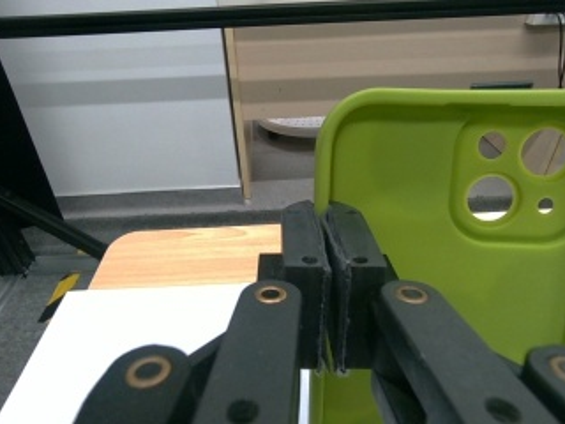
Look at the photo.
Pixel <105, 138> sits 1.3m from the camera.
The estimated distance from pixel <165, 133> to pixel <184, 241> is 1.0m.
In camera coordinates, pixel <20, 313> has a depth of 1.1m.
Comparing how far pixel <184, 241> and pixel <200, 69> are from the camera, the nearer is pixel <184, 241>.
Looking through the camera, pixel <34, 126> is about 1.3m away.
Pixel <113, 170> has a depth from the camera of 1.4m.
